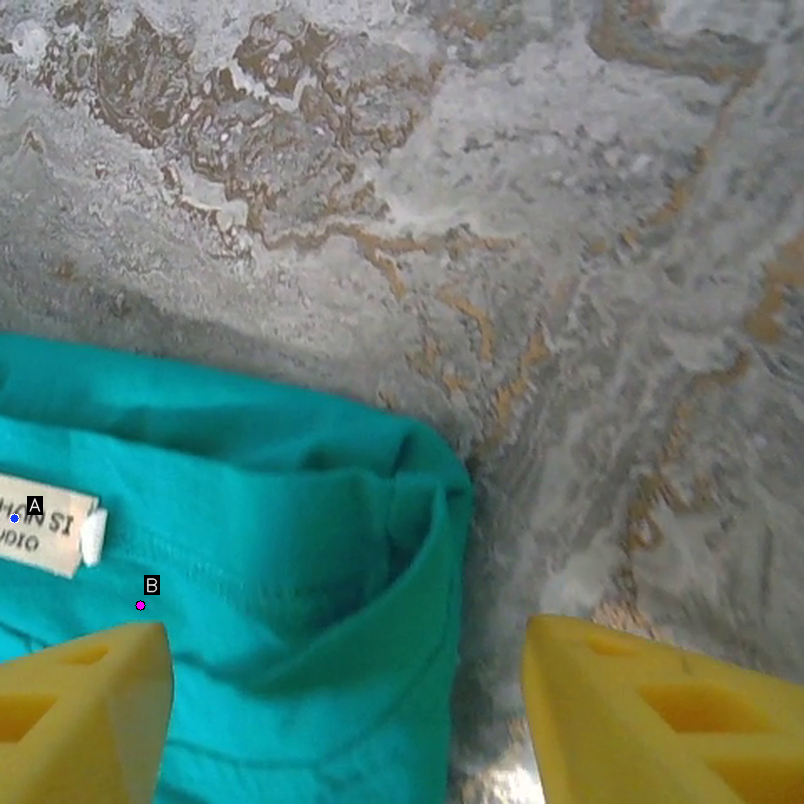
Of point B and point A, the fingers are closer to point B.
